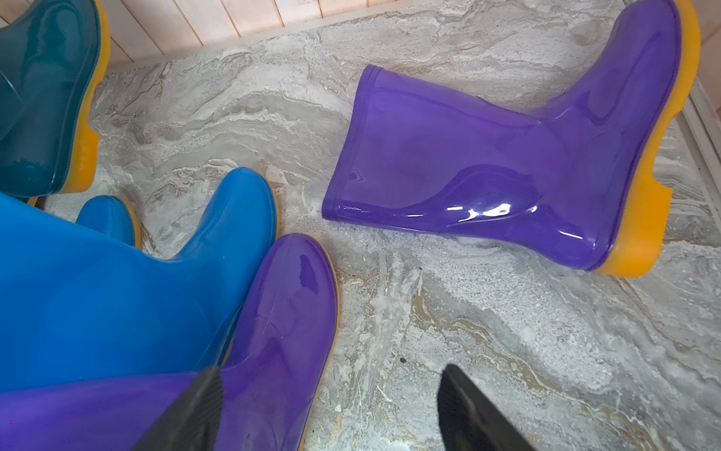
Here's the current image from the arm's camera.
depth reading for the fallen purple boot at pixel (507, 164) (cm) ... 28.2
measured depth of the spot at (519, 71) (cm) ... 36.7
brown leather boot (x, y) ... not in frame
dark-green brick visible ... false
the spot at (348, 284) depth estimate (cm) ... 32.8
